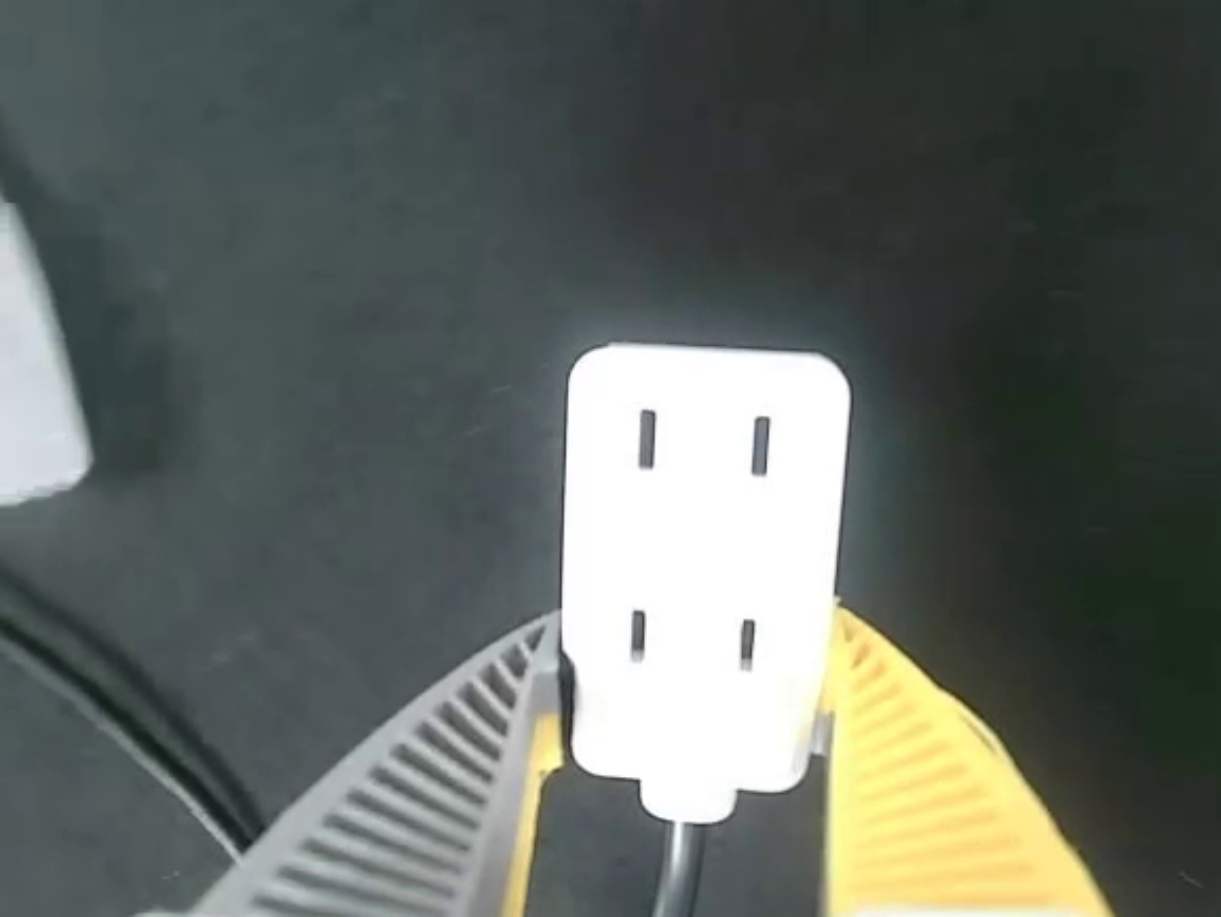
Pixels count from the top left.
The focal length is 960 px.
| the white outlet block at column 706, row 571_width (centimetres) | 3 |
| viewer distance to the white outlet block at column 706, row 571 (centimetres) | 12 |
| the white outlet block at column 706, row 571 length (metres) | 0.06 |
